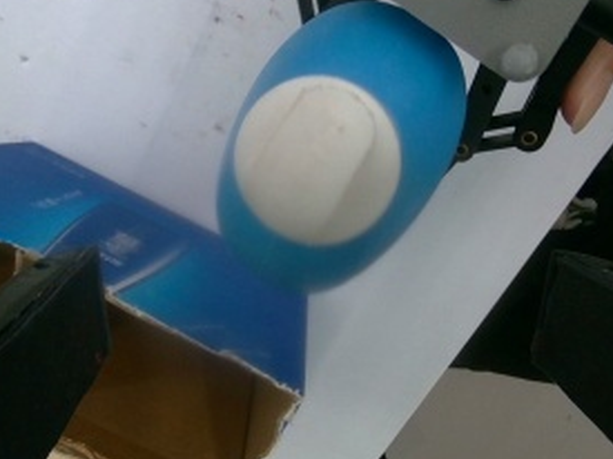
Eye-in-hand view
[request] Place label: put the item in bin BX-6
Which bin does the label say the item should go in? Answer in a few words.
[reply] Bin BX-6
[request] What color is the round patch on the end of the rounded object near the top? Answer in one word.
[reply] White
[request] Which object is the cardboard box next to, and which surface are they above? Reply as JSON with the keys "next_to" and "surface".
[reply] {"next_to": "rounded object with a circular end", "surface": "table"}
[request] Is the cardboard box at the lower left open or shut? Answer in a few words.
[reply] It is open.
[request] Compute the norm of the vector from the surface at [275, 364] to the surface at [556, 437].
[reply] 1.213m.
